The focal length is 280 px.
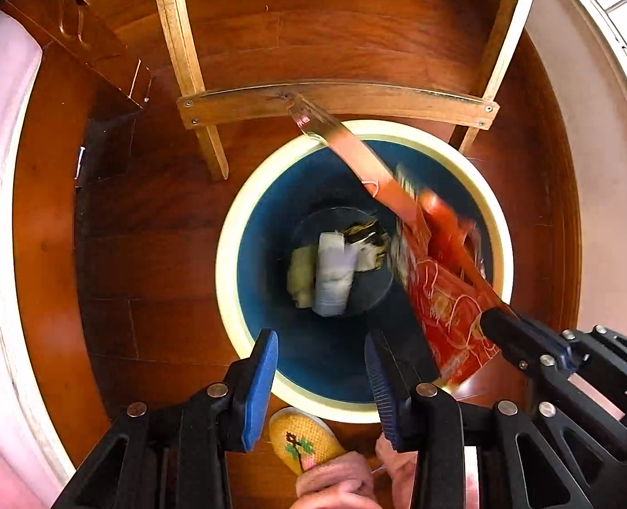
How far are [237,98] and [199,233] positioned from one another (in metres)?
0.246

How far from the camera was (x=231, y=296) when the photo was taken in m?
0.194

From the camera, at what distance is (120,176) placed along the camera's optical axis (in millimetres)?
431

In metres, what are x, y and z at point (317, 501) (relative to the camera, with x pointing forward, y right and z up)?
(0.294, 0.004, -0.370)

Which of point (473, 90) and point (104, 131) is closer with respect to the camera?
point (473, 90)

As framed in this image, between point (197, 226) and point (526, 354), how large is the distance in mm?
471

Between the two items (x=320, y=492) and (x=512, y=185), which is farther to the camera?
(x=512, y=185)

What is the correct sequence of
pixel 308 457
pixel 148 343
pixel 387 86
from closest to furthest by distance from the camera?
pixel 387 86 → pixel 308 457 → pixel 148 343

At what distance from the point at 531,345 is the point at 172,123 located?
580mm

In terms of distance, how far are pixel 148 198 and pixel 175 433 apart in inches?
19.15

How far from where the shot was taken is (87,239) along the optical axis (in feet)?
1.398

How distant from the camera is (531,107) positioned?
1.538ft

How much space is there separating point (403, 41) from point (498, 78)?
317 mm

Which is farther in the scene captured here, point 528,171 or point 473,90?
point 528,171

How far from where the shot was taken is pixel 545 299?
18.56 inches

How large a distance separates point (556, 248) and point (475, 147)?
0.308m

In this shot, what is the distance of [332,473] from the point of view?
354mm

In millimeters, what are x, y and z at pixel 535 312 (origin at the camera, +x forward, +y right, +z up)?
(472, 506, -125)

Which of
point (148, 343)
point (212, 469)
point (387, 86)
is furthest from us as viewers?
point (148, 343)

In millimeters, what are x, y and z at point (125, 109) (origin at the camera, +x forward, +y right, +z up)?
(397, -370, 292)

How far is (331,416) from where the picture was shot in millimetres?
182

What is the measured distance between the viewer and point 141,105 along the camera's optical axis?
415 millimetres

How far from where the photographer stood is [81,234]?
0.424 m
